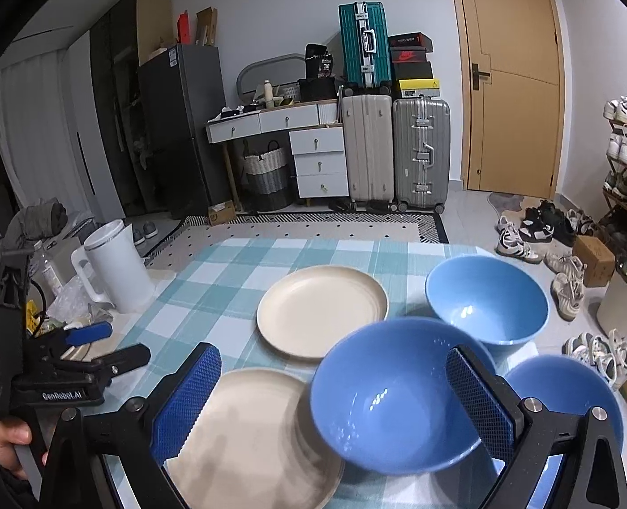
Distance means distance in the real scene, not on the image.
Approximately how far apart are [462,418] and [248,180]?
2236mm

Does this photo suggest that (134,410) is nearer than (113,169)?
Yes

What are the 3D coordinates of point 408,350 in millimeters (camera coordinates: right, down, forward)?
(116, 118, 307)

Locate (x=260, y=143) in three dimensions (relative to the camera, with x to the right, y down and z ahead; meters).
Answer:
(-0.484, -0.996, 2.282)

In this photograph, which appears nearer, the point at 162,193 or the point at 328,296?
the point at 328,296

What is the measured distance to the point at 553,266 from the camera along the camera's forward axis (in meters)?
1.117

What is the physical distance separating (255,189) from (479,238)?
174.1 centimetres

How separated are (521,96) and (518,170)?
29.16 inches

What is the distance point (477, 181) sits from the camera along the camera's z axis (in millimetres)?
2190

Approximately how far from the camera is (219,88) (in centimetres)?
218.0

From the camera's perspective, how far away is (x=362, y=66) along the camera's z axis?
1.525 metres

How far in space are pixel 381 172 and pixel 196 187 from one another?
1.579 metres

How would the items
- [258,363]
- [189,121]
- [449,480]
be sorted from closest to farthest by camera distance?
[449,480]
[258,363]
[189,121]

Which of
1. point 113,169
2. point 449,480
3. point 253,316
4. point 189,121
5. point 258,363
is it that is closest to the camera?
point 449,480

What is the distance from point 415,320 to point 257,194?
2.090 metres

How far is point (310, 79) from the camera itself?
1.659 meters

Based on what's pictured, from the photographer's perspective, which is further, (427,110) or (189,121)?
(189,121)

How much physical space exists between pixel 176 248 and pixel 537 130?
330.4 centimetres

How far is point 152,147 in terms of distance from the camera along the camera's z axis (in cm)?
215.9

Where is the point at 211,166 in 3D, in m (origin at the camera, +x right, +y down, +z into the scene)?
(-0.916, -0.786, 2.236)

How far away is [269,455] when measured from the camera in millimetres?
256

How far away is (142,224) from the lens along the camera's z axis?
253.3 centimetres

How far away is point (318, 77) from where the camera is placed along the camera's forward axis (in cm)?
164.0
